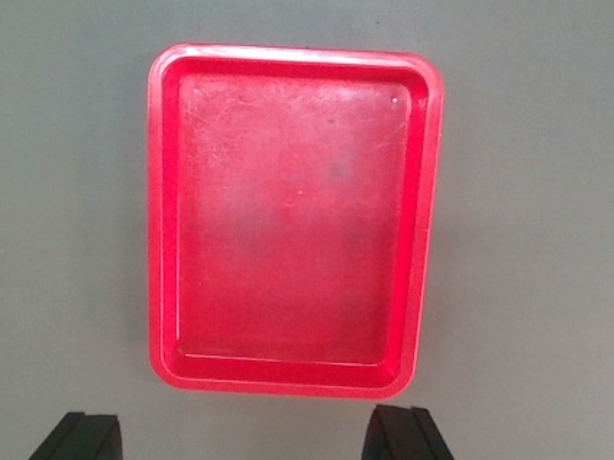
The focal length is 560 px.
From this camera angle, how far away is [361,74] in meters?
0.520

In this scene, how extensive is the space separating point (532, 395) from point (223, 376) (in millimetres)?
324

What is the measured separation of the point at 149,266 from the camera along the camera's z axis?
53.3 centimetres

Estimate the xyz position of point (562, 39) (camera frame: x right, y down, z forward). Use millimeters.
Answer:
(234, -174, 525)

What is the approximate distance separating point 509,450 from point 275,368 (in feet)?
0.885

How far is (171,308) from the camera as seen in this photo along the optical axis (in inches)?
21.89

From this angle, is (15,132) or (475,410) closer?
(15,132)

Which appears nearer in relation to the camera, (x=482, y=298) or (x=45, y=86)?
(x=45, y=86)

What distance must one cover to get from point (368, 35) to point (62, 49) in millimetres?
286

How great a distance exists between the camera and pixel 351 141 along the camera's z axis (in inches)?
21.22

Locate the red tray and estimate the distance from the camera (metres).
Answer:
(164,214), 0.526 metres

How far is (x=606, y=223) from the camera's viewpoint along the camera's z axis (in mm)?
558

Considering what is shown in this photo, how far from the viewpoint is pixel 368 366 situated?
0.581m

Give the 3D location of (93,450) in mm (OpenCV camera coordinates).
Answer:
(-59, 61, 151)

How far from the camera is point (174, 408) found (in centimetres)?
59.2

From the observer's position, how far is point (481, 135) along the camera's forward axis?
21.28 inches

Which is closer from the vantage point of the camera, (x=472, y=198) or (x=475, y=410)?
(x=472, y=198)

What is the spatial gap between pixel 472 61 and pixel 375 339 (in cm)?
28.5
